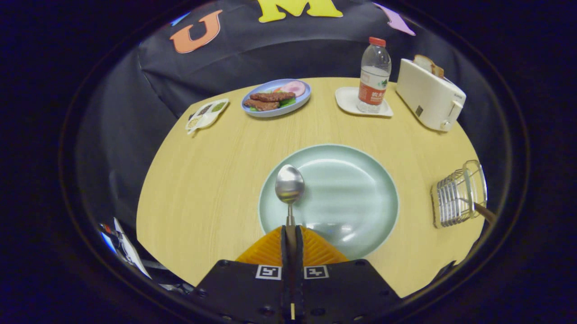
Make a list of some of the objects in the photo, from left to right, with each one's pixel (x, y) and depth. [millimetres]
white divided sauce dish: [197, 121]; 396 mm
brown meat piece: [260, 105]; 342 mm
blue oval plate: [269, 86]; 426 mm
brown meat piece: [277, 96]; 346 mm
pink ham slice: [298, 87]; 392 mm
white divided sauce dish: [346, 97]; 348 mm
light green plate: [349, 198]; 205 mm

